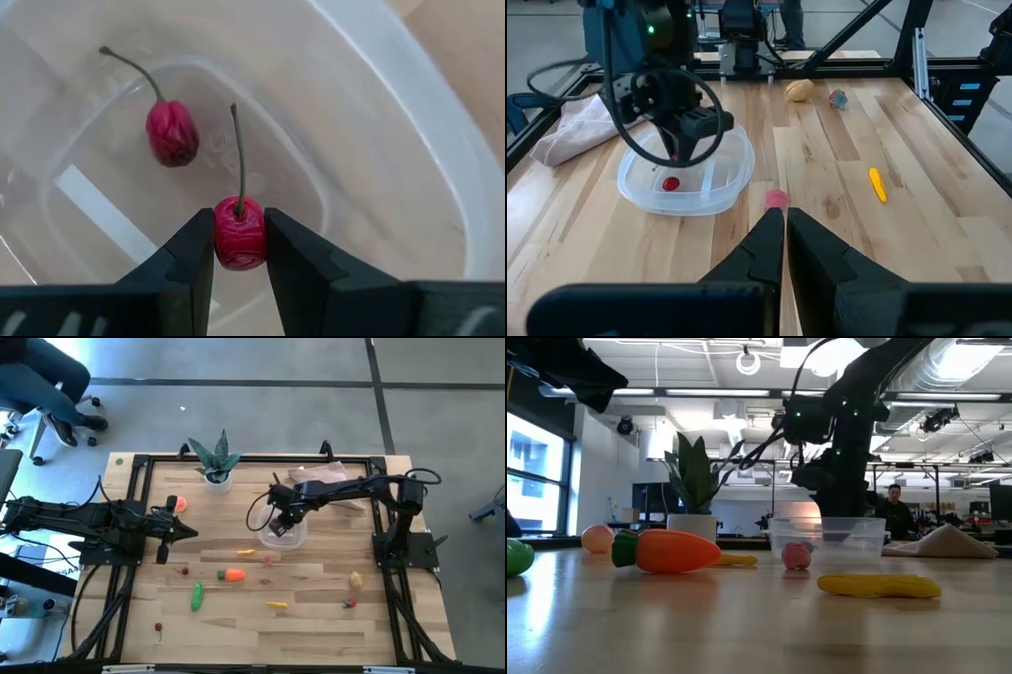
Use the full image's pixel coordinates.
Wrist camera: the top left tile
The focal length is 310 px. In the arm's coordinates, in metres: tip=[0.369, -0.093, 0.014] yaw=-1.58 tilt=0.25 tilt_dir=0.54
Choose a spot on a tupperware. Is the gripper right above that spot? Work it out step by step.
Tupperware: at (378, 110)
Spot straight below the gripper: (240, 221)
Gap right in the image ≈ 0.053 m
Gap up in the image ≈ 0.039 m
Image right, in the arm's axes = (cos(yaw), sin(yaw)) = (cos(-1.58), sin(-1.58)) = (-0.009, -1.000)
Image up, in the arm's axes = (-sin(yaw), cos(yaw)) = (1.000, -0.009)
Move = gap right × image right + gap up × image up = 0.053 × (-0.009, -1.000) + 0.039 × (1.000, -0.009) = (0.039, -0.053) m
Goal = tip + move = (0.369, -0.093) + (0.039, -0.053) = (0.408, -0.146) m
Length of the move = √(0.039² + (-0.053)²) = 0.066 m
Lined up (within 0.02 m)? 0.066 ≥ 0.02, so no
